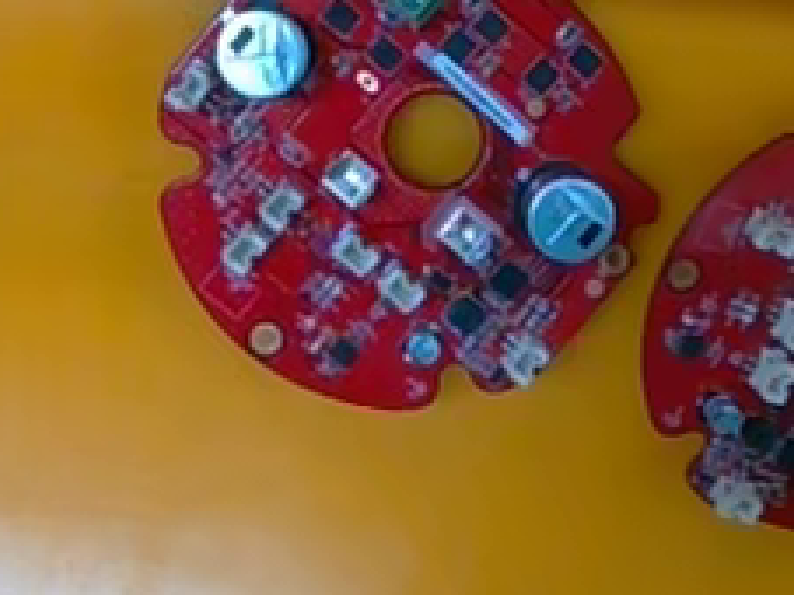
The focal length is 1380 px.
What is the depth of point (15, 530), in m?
0.293
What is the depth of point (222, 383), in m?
0.284
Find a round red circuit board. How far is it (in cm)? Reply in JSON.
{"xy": [299, 218], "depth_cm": 26.1}
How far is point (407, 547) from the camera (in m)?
0.295
